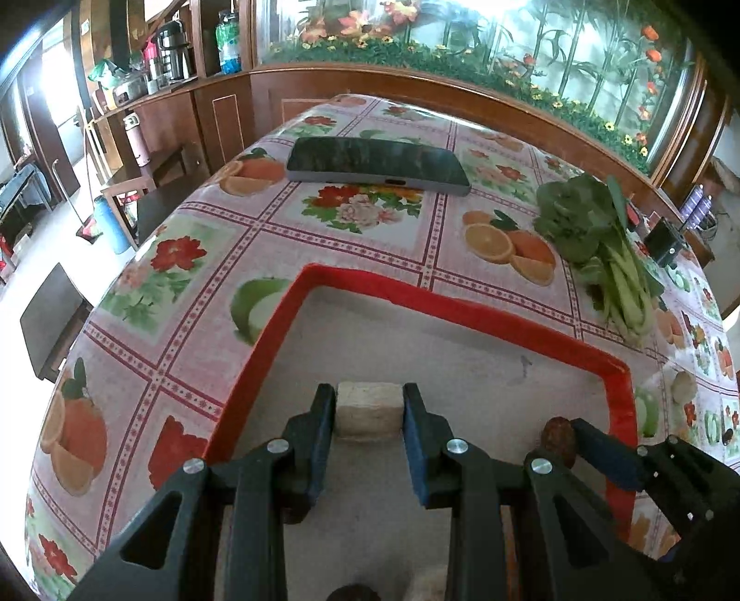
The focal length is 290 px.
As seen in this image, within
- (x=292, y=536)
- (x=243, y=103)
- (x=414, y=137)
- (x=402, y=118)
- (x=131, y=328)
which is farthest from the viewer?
(x=243, y=103)

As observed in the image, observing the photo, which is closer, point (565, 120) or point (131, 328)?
point (131, 328)

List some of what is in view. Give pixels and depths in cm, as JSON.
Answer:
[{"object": "pale block", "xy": [368, 409], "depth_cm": 10.3}, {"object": "tablecloth", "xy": [185, 259], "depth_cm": 15.7}, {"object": "red-rimmed tray", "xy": [444, 303], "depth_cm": 13.1}, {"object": "phone", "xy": [377, 165], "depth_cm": 22.2}, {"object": "table", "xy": [278, 231], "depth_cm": 18.1}]

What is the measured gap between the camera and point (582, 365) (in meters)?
0.13

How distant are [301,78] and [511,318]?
1.14 m

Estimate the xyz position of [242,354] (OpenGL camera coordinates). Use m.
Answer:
(-0.064, -0.018, -0.136)

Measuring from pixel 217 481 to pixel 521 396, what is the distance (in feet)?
0.47

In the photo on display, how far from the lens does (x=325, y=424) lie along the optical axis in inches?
3.62

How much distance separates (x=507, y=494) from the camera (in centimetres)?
6.2

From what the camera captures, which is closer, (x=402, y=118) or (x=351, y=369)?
(x=351, y=369)

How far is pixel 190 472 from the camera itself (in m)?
0.06

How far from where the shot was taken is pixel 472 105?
735mm

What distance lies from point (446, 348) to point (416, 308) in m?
0.03

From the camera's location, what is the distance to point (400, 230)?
19.3 cm

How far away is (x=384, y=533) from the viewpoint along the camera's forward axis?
95 mm

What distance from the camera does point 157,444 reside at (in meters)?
0.10

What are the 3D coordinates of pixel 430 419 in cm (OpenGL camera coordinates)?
(2.3, -3.5, -9.3)

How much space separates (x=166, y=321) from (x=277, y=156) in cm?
18.4
